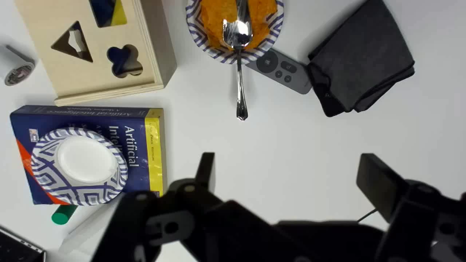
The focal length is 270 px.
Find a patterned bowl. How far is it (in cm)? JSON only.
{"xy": [194, 27], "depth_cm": 41.1}
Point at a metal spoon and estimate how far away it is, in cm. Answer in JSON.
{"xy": [240, 87], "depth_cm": 45.5}
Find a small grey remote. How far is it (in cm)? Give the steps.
Pixel: (284, 72)
Edges: (276, 81), (288, 56)
Apparent size = sqrt((288 - 276)**2 + (81 - 56)**2) = 28 px
Physical size ~ 4.8 cm
Distance from the camera = focal length * physical size / apparent size = 270 * 4.8 / 28 = 46.3 cm
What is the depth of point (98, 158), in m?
0.467
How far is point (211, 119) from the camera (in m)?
0.516
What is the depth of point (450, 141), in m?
0.579
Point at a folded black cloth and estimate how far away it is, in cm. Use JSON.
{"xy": [368, 55], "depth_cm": 47.0}
